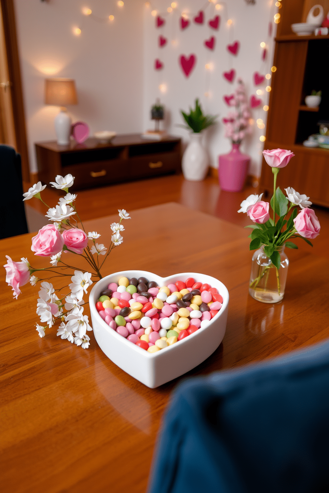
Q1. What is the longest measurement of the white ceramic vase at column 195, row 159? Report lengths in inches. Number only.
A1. 11.9

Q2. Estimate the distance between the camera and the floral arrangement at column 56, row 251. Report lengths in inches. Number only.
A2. 39.0

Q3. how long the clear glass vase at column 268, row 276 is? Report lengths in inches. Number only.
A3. 4.4

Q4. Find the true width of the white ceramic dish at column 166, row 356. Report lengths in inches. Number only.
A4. 8.1

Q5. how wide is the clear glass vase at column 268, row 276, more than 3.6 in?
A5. no

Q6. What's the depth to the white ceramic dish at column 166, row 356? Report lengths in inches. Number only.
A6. 36.4

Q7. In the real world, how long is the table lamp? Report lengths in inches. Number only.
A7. 14.9

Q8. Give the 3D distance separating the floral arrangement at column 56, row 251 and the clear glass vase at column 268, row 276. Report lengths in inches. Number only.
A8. 16.8

